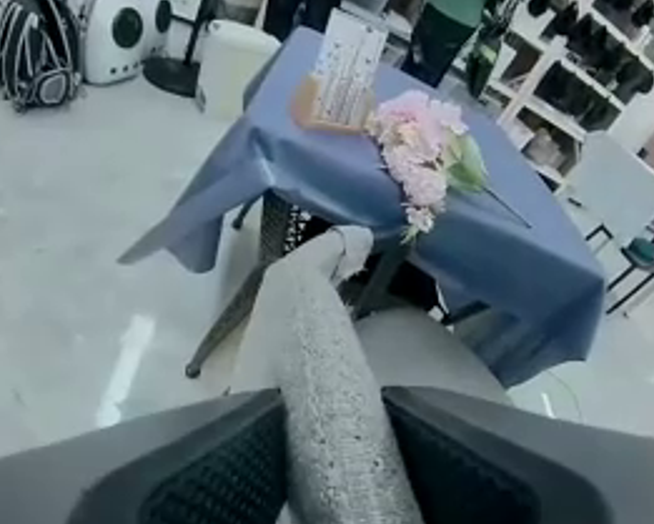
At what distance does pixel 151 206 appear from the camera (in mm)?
1114

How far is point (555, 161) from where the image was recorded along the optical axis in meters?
2.995

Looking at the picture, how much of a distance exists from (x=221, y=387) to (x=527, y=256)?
69.5 centimetres

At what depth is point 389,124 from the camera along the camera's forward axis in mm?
434

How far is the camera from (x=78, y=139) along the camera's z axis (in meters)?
1.155

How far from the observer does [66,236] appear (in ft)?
2.999

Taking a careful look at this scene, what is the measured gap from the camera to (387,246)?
422 mm

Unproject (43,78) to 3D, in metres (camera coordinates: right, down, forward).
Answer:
(-0.994, -0.606, 1.039)

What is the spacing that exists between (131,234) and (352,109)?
2.691 ft

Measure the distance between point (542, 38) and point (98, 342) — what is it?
3084 millimetres

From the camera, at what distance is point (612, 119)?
2666 millimetres

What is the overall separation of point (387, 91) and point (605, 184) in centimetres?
170.0

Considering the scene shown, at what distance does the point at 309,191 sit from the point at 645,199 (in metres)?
1.879

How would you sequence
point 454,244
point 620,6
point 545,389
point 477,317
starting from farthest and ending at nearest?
point 620,6
point 545,389
point 477,317
point 454,244

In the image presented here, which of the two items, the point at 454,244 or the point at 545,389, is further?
the point at 545,389

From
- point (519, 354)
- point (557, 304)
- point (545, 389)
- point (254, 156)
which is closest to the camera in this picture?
point (254, 156)

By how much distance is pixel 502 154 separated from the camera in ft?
2.497

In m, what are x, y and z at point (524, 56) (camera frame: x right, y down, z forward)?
(1.497, -1.508, 2.370)

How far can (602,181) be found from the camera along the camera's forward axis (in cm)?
175.6

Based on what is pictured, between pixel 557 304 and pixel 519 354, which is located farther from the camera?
pixel 519 354

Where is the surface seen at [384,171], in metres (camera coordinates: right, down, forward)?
(0.068, -0.106, 0.435)

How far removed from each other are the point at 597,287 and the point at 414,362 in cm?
32.5
